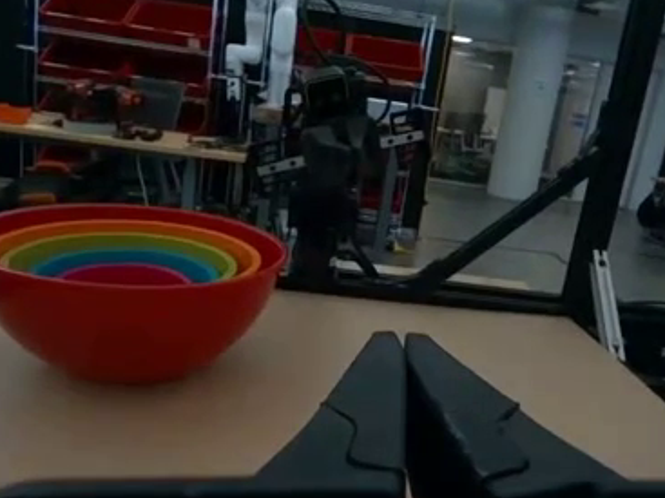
The camera sees the spot at pixel (247, 317) at a depth of 48.9cm.
Depth-wise, of the spot at pixel (537, 308) and the spot at pixel (294, 424), the nearer is the spot at pixel (294, 424).
Looking through the camera, the spot at pixel (115, 252) is about 58.9cm away.
The spot at pixel (42, 296) is at a depth of 39.8cm.
When the spot at pixel (452, 138) and the spot at pixel (334, 238) are compared by distance to the camera, the closer is the spot at pixel (334, 238).
As the crow flies, the spot at pixel (247, 317) to the spot at pixel (42, 296) is 15.5cm.
